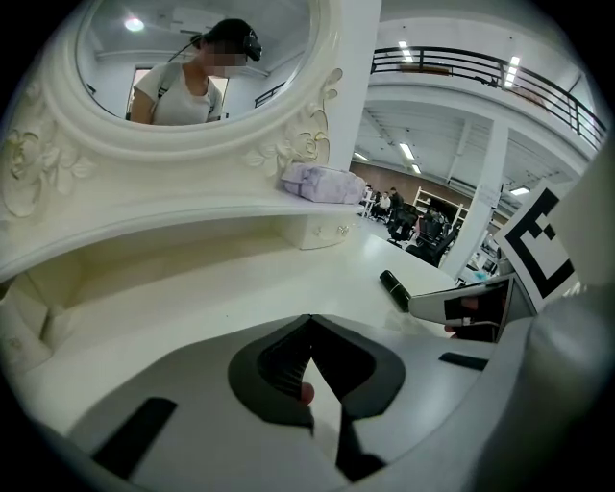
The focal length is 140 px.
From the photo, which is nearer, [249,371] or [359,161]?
[249,371]

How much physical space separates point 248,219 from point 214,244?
82 millimetres

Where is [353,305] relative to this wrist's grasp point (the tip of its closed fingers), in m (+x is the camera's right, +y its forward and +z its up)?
(0.049, 0.065, -0.024)

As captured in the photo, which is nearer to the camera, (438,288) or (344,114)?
(438,288)

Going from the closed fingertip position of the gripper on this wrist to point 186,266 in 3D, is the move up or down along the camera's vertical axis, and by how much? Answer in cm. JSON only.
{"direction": "up", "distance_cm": 2.3}

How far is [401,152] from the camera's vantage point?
3189 mm

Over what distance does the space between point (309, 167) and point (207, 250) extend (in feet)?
0.720

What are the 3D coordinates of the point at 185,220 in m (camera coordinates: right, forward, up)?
(-0.118, 0.114, 0.024)

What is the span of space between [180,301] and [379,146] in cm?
480.6

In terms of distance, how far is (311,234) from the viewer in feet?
0.853

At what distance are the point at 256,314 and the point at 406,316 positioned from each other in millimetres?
194

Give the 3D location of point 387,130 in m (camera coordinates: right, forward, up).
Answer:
(1.969, 2.792, 2.876)

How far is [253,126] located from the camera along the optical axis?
18.7 centimetres

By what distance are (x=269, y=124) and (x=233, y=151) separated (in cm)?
7.7

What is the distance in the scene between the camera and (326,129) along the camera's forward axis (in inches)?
11.37

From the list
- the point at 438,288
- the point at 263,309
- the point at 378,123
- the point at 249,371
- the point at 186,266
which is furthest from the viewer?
the point at 378,123

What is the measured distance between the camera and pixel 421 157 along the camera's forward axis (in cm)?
308.5

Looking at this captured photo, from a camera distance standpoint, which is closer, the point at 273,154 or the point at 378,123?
the point at 273,154

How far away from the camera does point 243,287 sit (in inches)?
6.52

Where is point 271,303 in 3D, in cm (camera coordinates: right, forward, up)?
(-4.2, 15.6, -6.6)

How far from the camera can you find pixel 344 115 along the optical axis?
0.327m

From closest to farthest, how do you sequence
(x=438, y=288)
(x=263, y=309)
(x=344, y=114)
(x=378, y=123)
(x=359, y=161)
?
(x=263, y=309)
(x=438, y=288)
(x=344, y=114)
(x=378, y=123)
(x=359, y=161)

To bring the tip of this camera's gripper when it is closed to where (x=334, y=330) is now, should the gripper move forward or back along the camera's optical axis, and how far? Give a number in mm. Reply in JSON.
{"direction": "back", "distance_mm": 29}

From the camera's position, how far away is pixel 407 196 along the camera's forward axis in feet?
11.503

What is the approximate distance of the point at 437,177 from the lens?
3.047m

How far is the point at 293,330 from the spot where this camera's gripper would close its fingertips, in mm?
32

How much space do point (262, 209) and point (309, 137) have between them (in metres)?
0.219
